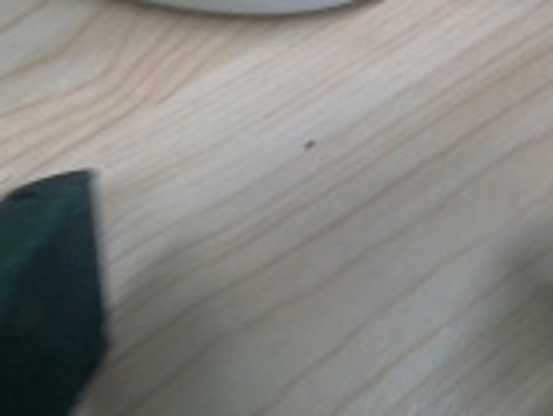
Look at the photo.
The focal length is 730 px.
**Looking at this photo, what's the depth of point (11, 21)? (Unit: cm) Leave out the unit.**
12.7

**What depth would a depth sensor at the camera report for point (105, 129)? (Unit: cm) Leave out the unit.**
11.8

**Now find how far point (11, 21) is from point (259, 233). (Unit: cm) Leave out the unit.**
5.8

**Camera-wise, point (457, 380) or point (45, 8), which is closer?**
point (457, 380)

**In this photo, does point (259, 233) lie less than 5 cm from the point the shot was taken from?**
no

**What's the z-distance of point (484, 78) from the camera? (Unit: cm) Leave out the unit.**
12.2

